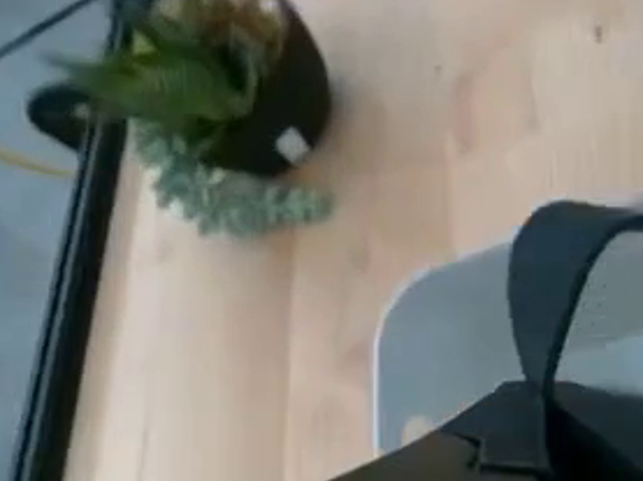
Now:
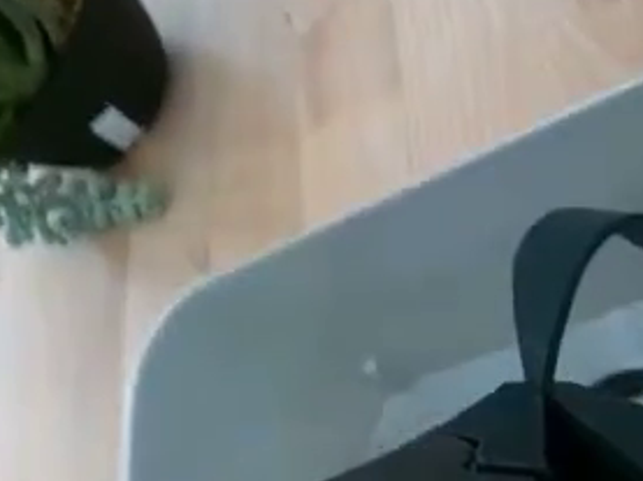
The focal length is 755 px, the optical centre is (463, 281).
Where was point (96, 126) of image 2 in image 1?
[279, 143]
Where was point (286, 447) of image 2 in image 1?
[466, 393]
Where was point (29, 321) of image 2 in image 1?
[201, 297]
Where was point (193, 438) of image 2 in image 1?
[414, 377]
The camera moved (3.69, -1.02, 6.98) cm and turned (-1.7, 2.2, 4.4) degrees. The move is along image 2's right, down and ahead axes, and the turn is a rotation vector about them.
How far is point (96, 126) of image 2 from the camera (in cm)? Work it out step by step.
Same point in image 1: (279, 143)
Lens distortion: small
Corrected for the turn = (279, 143) rotated by (1.7, -2.2, -4.4) degrees = (236, 134)
Shift in x = 236 - 96 = 140 px
Pixels from centre = 236 - 463 = -227 px
Depth = (focal length · move right - pixels from centre · move ahead) / shift = (755 · 3.69 - (-227) · 6.98) / 140 = (2785.95 - (-1584.46)) / 140 = 4370.41 / 140 = 31.2 cm
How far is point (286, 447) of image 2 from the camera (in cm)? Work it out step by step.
Same point in image 1: (466, 393)
Lens distortion: small
Corrected for the turn = (466, 393) rotated by (1.7, -2.2, -4.4) degrees = (445, 371)
Shift in x = 445 - 286 = 159 px
Pixels from centre = 445 - 463 = -18 px
Depth = (focal length · move right - pixels from centre · move ahead) / shift = (755 · 3.69 - (-18) · 6.98) / 159 = (2785.95 - (-125.64)) / 159 = 2911.59 / 159 = 18.3 cm
